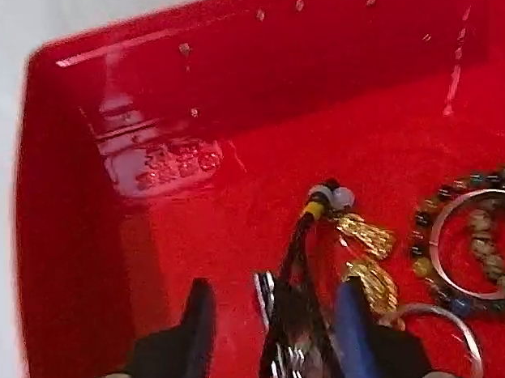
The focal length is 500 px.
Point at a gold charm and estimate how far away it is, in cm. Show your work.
Position in the image: (377, 239)
Endpoints: (342, 214), (391, 251)
Size in pixels = sqrt((391 - 342)^2 + (251 - 214)^2) = 61 px
True size: about 2.7 cm
Distance from the camera = focal length * true size / size in pixels = 500 * 2.7 / 61 = 22.1 cm
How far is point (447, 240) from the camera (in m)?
0.20
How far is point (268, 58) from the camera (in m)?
0.26
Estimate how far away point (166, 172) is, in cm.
24.3
